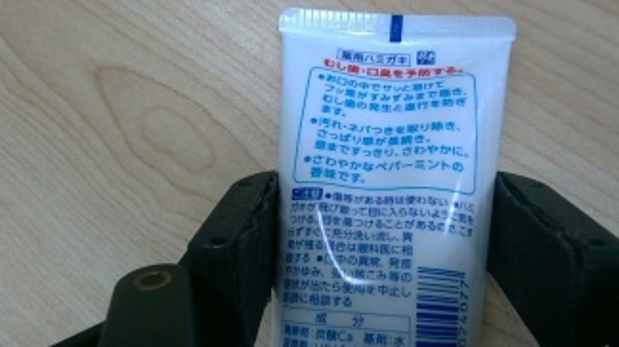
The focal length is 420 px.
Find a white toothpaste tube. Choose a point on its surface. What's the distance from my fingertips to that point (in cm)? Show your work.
Where the fingertips would meet: at (381, 207), depth ≈ 11.2 cm
White toothpaste tube: at (396, 77), depth ≈ 9.0 cm
Forward = object depth − fingertip depth = 9.0 − 11.2 = -2.2 cm
Right of the fingertips ≈ 0.2 cm
Down from the fingertips ≈ -3.0 cm
Total distance = √(forward² + right² + down²) = √((-2.2)² + 0.2² + (-3.0)²) = 3.7 cm
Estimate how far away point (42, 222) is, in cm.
11.5
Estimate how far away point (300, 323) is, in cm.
7.9
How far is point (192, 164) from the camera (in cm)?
11.5
